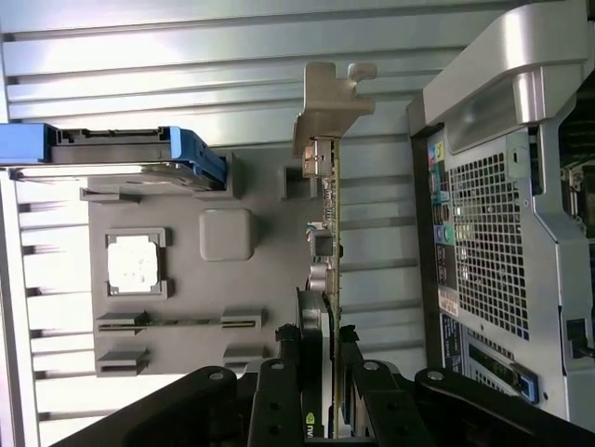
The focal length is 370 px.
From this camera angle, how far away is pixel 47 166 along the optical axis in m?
0.191

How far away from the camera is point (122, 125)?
0.345 metres

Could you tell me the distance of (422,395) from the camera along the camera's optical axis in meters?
0.100

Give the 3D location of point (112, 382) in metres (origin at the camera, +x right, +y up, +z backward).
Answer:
(-0.176, -0.148, -0.348)

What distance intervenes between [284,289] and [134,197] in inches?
6.25

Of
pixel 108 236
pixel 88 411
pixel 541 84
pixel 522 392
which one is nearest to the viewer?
pixel 541 84

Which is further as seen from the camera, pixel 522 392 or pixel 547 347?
pixel 522 392

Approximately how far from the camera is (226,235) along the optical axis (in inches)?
7.86

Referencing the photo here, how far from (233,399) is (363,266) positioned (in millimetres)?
263

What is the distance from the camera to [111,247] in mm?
323

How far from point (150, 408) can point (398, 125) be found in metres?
0.322

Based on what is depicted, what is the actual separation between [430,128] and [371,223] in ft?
0.324

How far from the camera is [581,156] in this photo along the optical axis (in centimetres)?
32.9

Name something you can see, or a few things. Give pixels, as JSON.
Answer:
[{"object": "gpu", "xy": [328, 233]}]

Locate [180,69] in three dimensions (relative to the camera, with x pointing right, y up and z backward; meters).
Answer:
(-0.109, 0.150, -0.343)

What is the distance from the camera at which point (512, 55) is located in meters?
0.184

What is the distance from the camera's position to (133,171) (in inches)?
7.68

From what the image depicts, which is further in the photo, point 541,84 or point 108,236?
point 108,236
